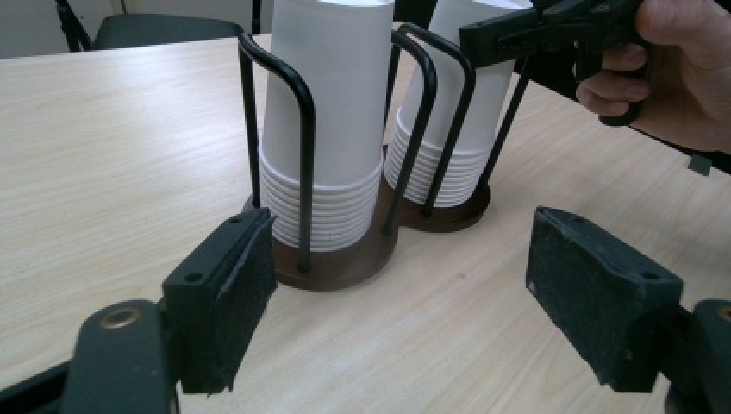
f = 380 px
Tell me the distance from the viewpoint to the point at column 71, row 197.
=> It's about 25.3cm away.
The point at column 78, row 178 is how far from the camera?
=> About 26.7cm.
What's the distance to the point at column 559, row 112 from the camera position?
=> The camera is 48.1cm from the point at column 559, row 112.
